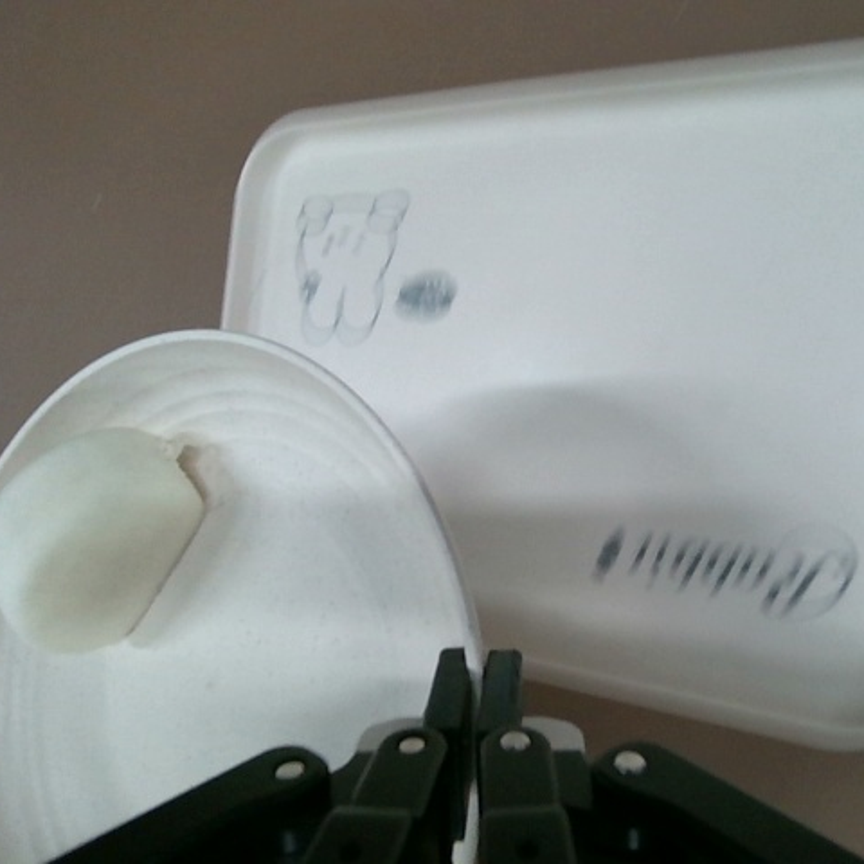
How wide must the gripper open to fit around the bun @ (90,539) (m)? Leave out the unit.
0.047

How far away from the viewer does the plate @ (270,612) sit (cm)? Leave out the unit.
19.3

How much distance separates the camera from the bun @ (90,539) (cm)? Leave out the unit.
18.4

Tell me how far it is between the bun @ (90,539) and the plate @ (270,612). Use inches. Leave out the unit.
2.0

